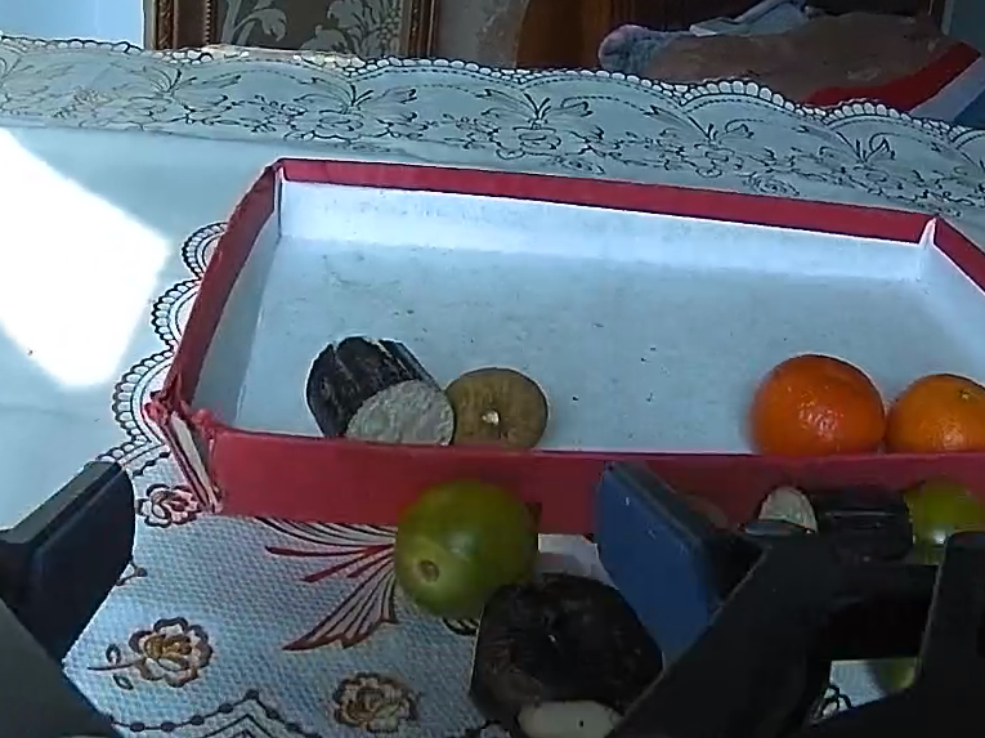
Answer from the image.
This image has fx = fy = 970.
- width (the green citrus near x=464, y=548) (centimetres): 3
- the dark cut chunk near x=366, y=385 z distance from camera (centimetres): 24
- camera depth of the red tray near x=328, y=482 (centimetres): 23
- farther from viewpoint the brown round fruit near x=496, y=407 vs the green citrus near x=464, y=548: brown round fruit
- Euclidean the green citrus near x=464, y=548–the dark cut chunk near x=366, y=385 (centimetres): 5
